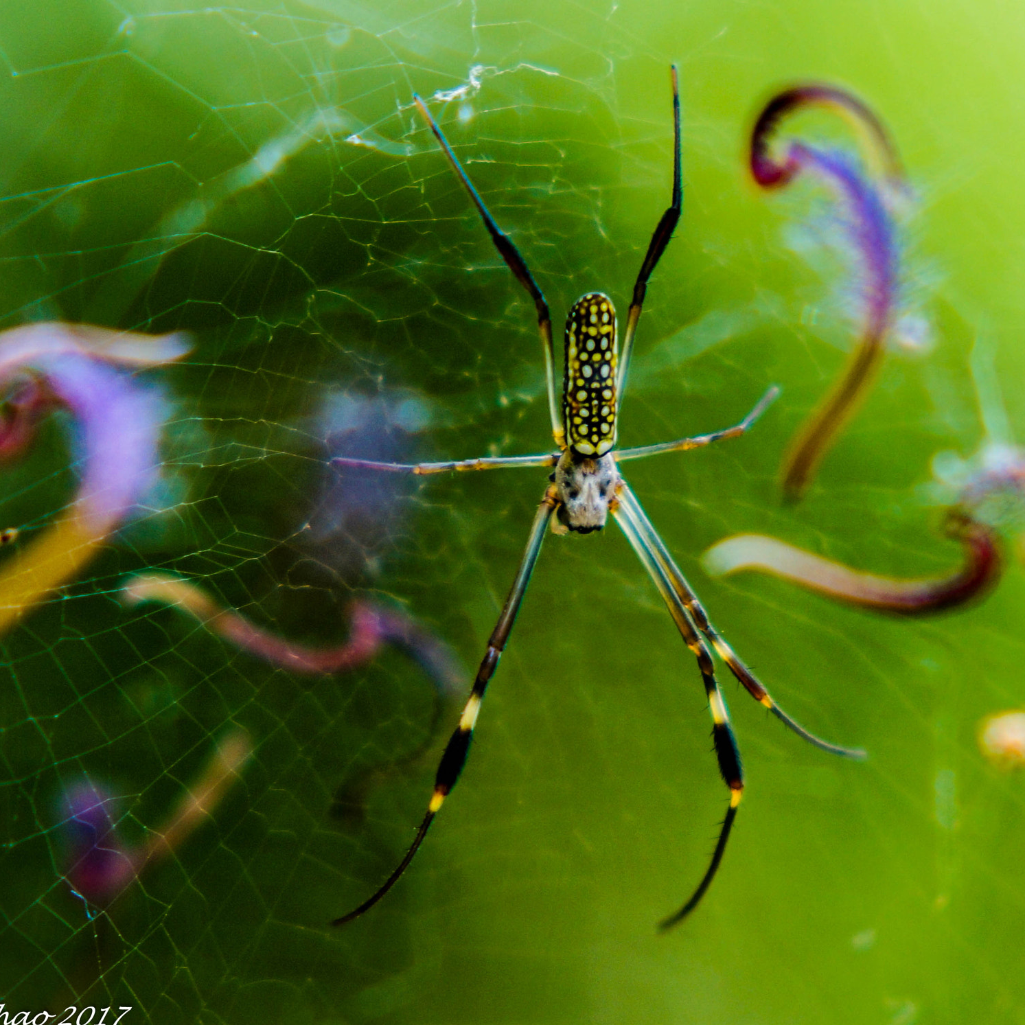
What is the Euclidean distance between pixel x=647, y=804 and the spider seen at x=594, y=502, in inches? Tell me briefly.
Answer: As the crow flies, pixel x=647, y=804 to the spider seen at x=594, y=502 is 2.4 in.
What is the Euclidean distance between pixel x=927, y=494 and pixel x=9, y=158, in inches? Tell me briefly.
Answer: As the crow flies, pixel x=927, y=494 to pixel x=9, y=158 is 4.6 in.
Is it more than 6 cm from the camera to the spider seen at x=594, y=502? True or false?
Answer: true
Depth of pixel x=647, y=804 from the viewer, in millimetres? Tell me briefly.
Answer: Looking through the camera, pixel x=647, y=804 is about 131 mm away.
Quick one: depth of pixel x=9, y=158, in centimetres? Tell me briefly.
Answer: The estimated depth of pixel x=9, y=158 from the camera is 9.0 cm.
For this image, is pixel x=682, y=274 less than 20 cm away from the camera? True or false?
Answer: true
